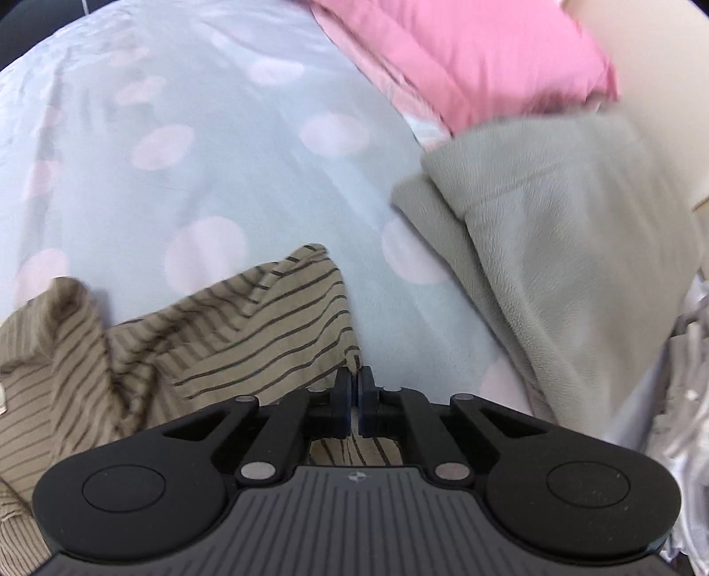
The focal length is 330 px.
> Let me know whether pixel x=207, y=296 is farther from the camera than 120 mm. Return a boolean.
true
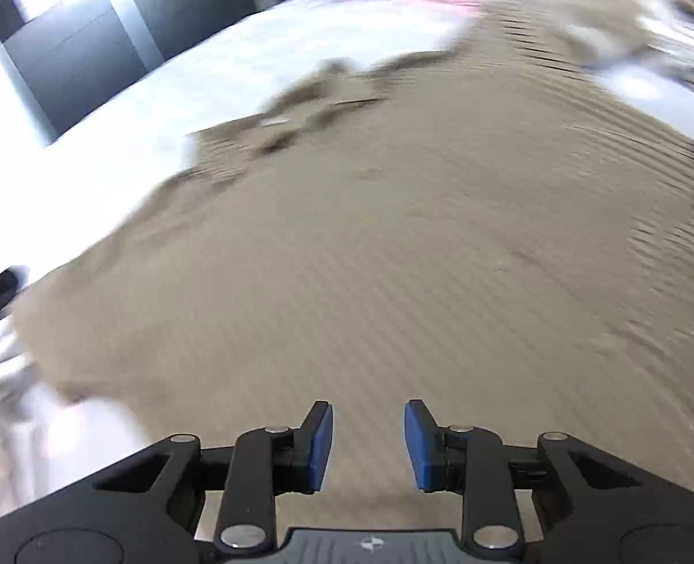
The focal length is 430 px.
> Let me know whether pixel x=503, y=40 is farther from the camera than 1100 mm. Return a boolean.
false
